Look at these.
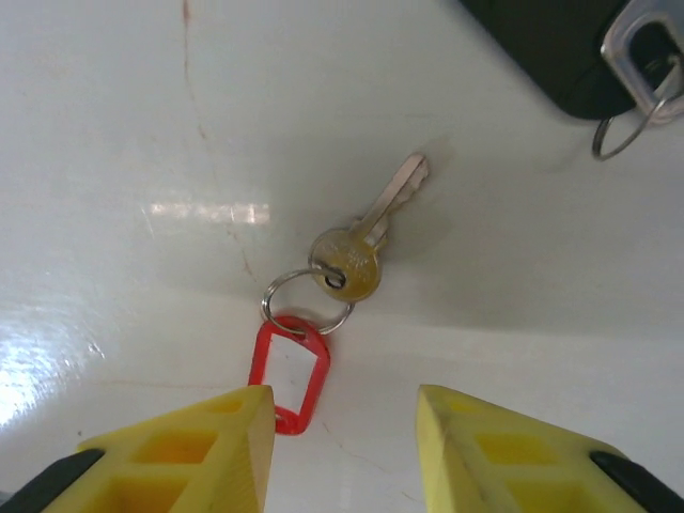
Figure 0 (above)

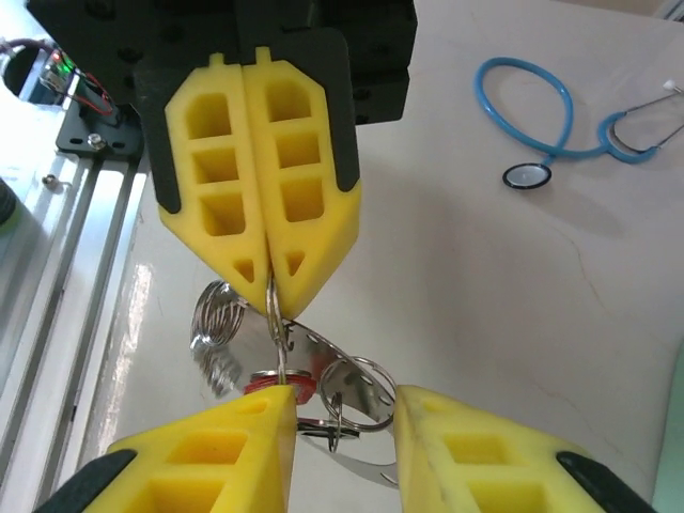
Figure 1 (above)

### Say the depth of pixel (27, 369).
Approximately 11.4 inches

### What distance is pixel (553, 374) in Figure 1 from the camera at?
Approximately 13.7 inches

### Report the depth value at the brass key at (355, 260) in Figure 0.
Approximately 3.8 inches

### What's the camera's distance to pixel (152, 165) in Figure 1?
Approximately 4.0 inches

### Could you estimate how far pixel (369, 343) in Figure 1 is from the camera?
Approximately 13.2 inches

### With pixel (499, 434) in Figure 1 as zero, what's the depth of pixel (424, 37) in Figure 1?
Approximately 17.4 inches

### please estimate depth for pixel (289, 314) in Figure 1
Approximately 4.2 inches

